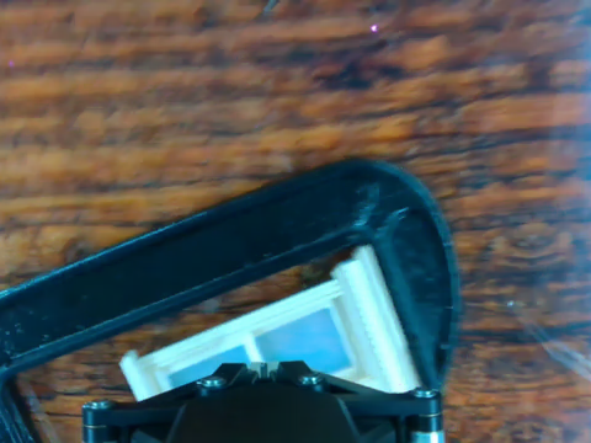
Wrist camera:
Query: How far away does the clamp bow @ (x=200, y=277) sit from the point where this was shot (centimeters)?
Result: 30.1 cm
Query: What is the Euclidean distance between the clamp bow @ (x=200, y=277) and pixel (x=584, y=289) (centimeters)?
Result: 22.0 cm
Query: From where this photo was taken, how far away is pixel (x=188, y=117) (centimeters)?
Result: 29.9 cm
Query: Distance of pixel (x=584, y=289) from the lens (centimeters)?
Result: 33.0 cm
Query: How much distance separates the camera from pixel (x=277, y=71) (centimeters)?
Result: 29.8 cm
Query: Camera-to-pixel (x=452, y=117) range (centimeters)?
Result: 30.9 cm
